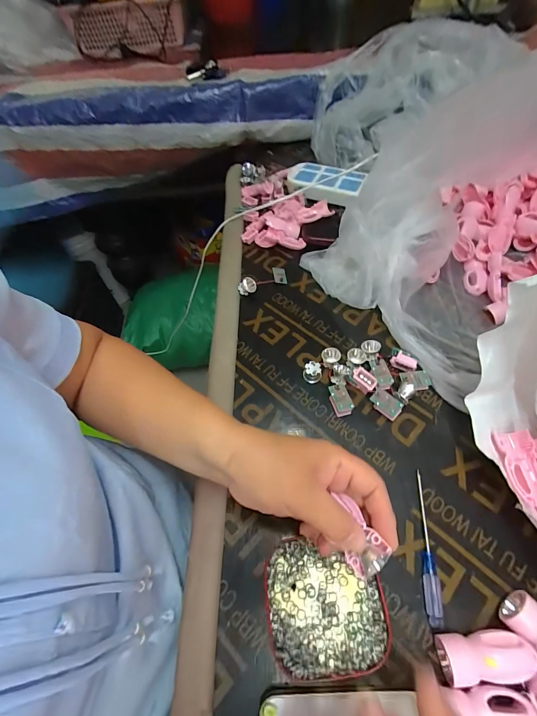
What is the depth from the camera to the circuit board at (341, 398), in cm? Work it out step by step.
Opposite edges: (334, 384), (346, 415)
Actual span parallel to the image plane ≈ 3.8 cm
Span in pixels = √((346 - 334)² + (415 - 384)²) = 33 px
Focal length ≈ 320 px
Depth = focal length × actual span / span in pixels = 320 × 3.8 / 33 = 36.8 cm
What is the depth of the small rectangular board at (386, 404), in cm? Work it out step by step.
Opposite edges: (373, 393), (399, 414)
Actual span parallel to the image plane ≈ 3.9 cm
Span in pixels = √((399 - 373)² + (414 - 393)²) = 33 px
Depth = focal length × actual span / span in pixels = 320 × 3.9 / 33 = 37.8 cm
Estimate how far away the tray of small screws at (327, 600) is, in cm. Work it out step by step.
Opposite edges: (302, 538), (302, 682)
Actual span parallel to the image plane ≈ 12.5 cm
Span in pixels = 682 - 538 = 144 px
Depth = focal length × actual span / span in pixels = 320 × 12.5 / 144 = 27.8 cm
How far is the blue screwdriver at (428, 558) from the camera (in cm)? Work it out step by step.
Opposite edges: (419, 470), (435, 632)
Actual span parallel to the image plane ≈ 15.0 cm
Span in pixels = √((435 - 419)² + (632 - 470)²) = 163 px
Depth = focal length × actual span / span in pixels = 320 × 15.0 / 163 = 29.4 cm
